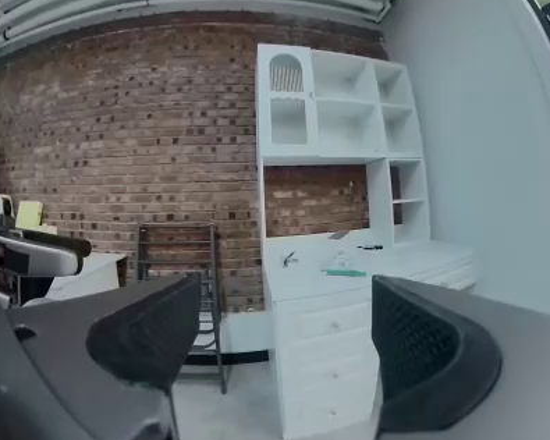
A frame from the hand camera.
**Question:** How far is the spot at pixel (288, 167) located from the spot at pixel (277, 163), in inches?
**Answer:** They're about 6.7 inches apart.

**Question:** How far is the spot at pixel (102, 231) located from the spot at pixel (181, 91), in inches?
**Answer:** They're about 41.5 inches apart.

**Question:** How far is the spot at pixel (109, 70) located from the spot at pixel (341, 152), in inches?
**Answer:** They're about 67.2 inches apart.

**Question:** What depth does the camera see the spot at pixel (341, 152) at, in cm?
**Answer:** 102.0 centimetres.

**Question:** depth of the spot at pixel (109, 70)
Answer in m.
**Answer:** About 1.035 metres.

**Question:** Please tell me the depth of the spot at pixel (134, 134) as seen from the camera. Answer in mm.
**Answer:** Depth: 1131 millimetres.

